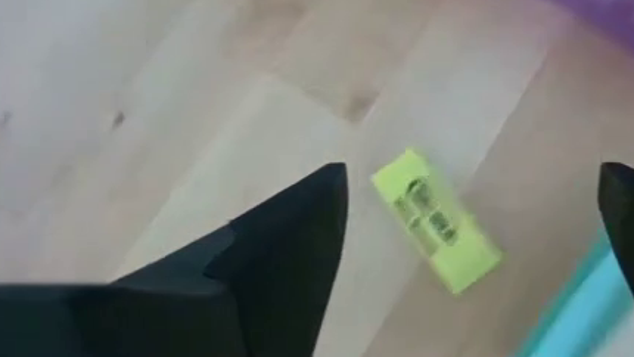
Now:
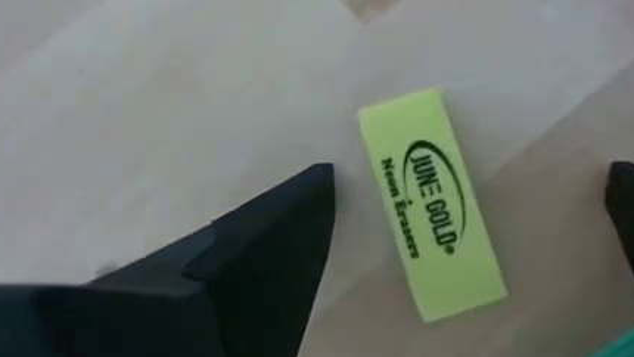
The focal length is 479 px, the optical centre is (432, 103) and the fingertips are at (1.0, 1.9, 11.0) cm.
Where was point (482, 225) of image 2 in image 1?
[467, 219]
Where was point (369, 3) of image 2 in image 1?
[356, 111]
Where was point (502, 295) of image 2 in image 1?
[496, 261]
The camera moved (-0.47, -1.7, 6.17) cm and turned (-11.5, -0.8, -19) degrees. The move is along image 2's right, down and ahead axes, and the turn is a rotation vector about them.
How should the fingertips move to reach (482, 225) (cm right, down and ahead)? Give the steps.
Match in image 1: (467, 219)
Lens distortion: small
Corrected for the turn = (467, 219) rotated by (11.5, 0.8, 19) degrees = (449, 128)
Disparity in y = 128 - 225 = -97 px
Pixels from centre = 128 - 103 = 25 px
Depth = (focal length * move down - pixels from centre * move ahead) / disparity = (479 * (-1.7) - 25 * 6.17) / (-97) = (-814.3 - 154.25) / (-97) = -968.55 / (-97) = 10.0 cm
Right of the camera = (x - centre x) * depth / focal length = (482 - 432) * 10.0 / 479 = 1.0 cm
Down from the camera = (y - centre y) * depth / focal length = (225 - 103) * 10.0 / 479 = 2.5 cm
From the fingertips = (right, down, depth) - fingertips = (1.0, 2.5, 10.0) - (1.0, 1.9, 11.0) = (0.0, 0.6, -1.0) cm
Between the fingers? yes
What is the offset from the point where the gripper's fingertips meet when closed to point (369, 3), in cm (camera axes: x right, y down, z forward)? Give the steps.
Match in image 1: (356, 111)
Lens distortion: small
Corrected for the turn = (356, 111) rotated by (11.5, 0.8, 19) degrees = (379, -9)
Disparity in y = -9 - 3 = -12 px
Pixels from centre = -9 - 103 = -112 px
Depth = (focal length * move down - pixels from centre * move ahead) / disparity = (479 * (-1.7) - (-112) * 6.17) / (-12) = (-814.3 - (-691.04)) / (-12) = -123.26 / (-12) = 10.3 cm
Right of the camera = (x - centre x) * depth / focal length = (369 - 432) * 10.3 / 479 = -1.4 cm
Down from the camera = (y - centre y) * depth / focal length = (3 - 103) * 10.3 / 479 = -2.2 cm
From the fingertips = (right, down, depth) - fingertips = (-1.4, -2.2, 10.3) - (1.0, 1.9, 11.0) = (-2.4, -4.1, -0.7) cm
Between the fingers? no
